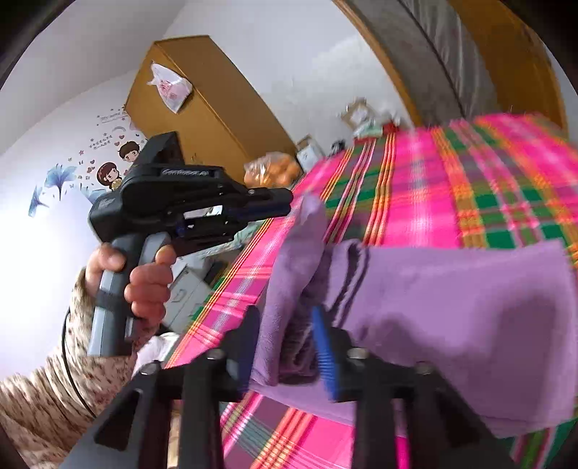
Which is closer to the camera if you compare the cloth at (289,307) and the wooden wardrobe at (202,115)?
cloth
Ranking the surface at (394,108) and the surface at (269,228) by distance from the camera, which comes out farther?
surface at (394,108)
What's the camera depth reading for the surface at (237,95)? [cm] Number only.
127.2
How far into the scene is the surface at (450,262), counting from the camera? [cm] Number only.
15.9
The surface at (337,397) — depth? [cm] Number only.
6.5
